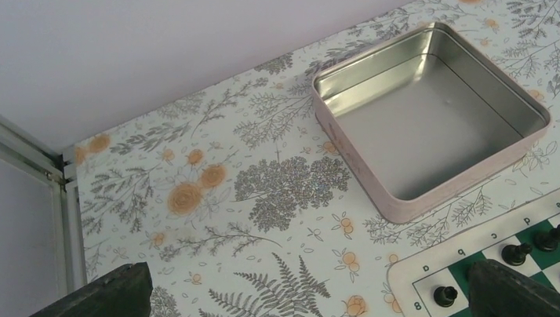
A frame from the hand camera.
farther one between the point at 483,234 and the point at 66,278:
The point at 66,278
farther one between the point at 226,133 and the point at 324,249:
The point at 226,133
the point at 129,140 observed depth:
0.46 meters
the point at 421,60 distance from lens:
0.43 meters
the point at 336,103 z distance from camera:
0.42 meters
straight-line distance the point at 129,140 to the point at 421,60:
0.39 meters
